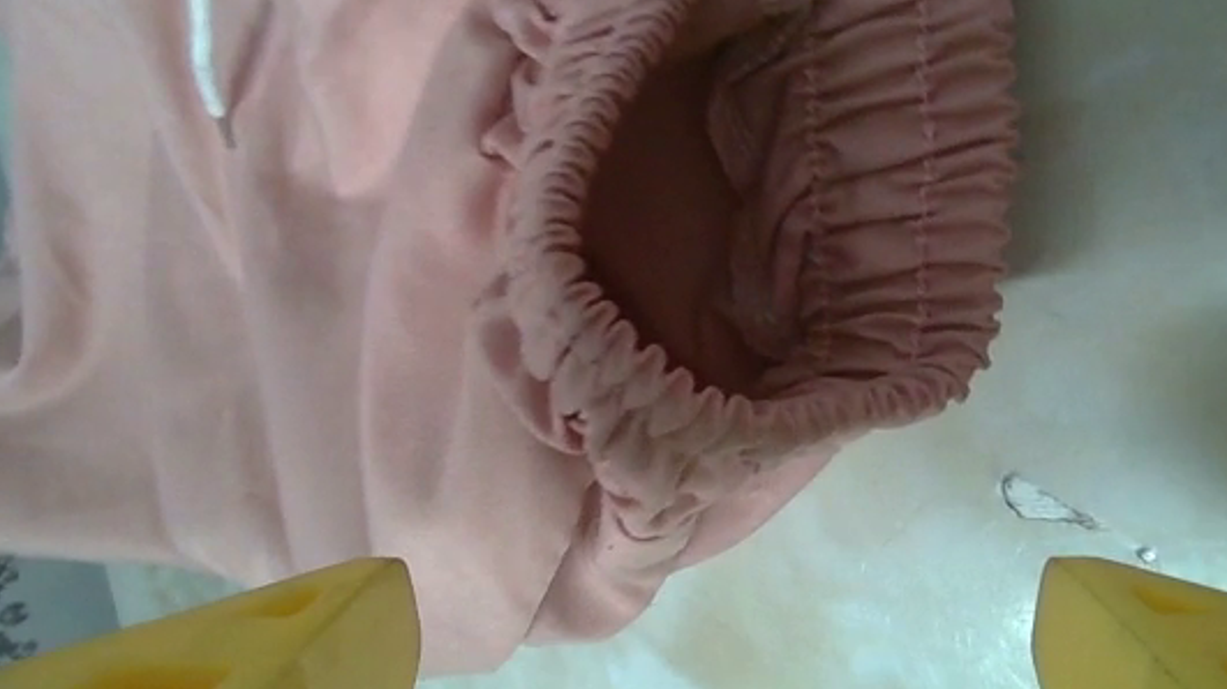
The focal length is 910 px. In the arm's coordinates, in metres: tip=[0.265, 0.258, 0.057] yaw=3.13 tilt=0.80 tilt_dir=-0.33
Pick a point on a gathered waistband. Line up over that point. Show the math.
Gathered waistband: pixel (578, 193)
Going straight down, the gripper lands at: (955, 461)
Error right in the image ≈ -0.025 m
Error up in the image ≈ 0.040 m
Image right, in the arm's axes = (cos(yaw), sin(yaw)) = (cos(3.13), sin(3.13)) = (-1.000, 0.012)
Image up, in the arm's axes = (-sin(yaw), cos(yaw)) = (-0.012, -1.000)
Move = error right * image right + error up * image up = -0.025 * (-1.000, 0.012) + 0.040 * (-0.012, -1.000) = (0.025, -0.040) m
Target = tip + move = (0.265, 0.258) + (0.025, -0.040) = (0.290, 0.218) m
Length of the move = sqrt(0.025^2 + (-0.040)^2) = 0.047 m
Already lined up (within 0.02 m)? 0.047 >= 0.02, so no
